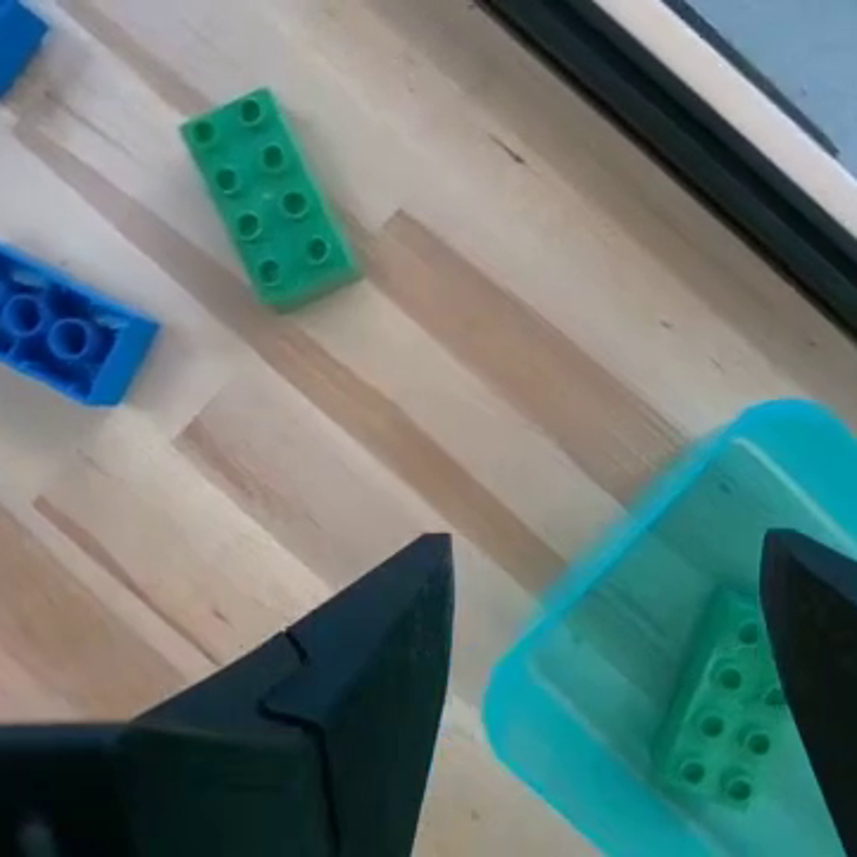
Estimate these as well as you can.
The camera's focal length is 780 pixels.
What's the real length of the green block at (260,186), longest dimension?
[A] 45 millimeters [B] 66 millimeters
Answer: B
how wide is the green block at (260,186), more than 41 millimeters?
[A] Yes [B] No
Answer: B
